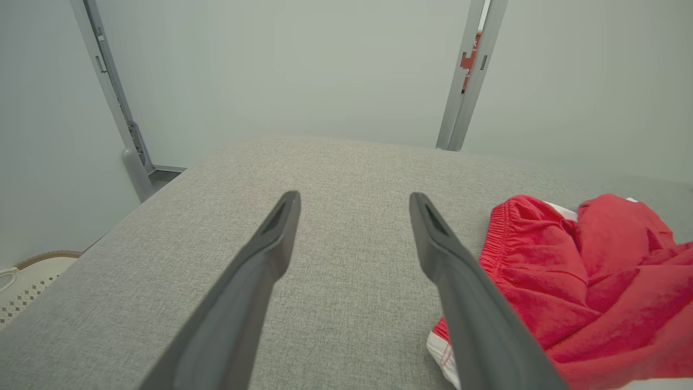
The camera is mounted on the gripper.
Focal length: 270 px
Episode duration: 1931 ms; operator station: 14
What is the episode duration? 1931 ms
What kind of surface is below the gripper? A grey, fabric-like flat surface
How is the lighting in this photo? Bright and even
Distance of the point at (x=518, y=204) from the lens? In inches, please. ~10.1 in
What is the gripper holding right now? The gripper is not holding anything; its fingers are open and empty.
